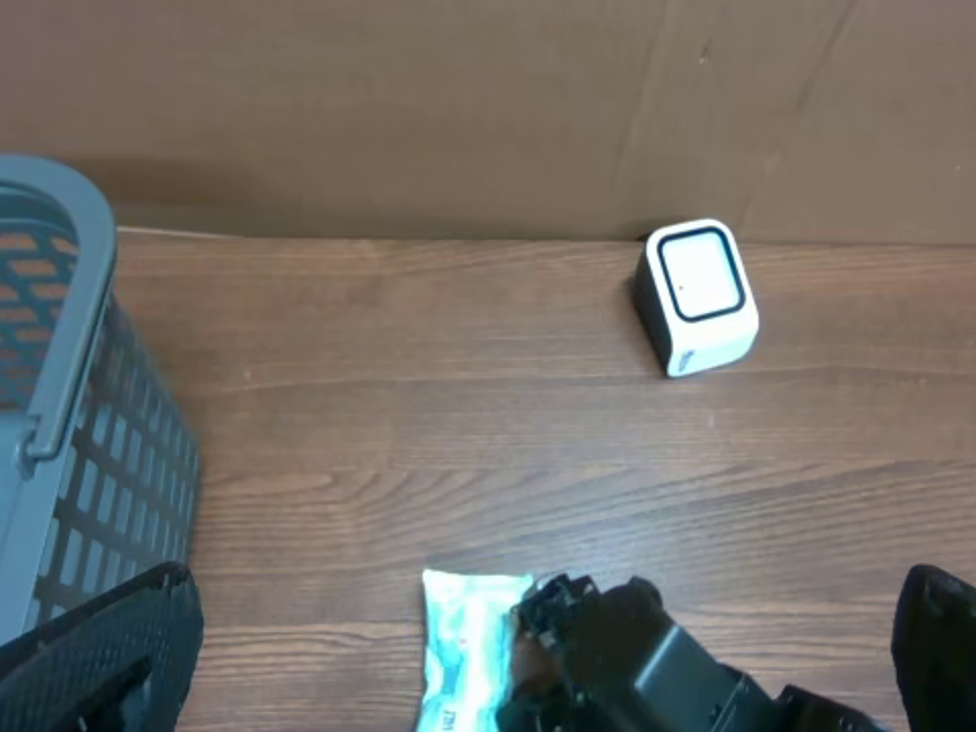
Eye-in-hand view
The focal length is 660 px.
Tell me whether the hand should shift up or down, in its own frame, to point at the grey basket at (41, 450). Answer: down
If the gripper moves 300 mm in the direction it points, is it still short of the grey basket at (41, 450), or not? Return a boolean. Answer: false
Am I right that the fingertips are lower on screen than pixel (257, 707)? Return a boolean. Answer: false
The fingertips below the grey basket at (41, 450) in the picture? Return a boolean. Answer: true
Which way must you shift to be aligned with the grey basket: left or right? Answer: left
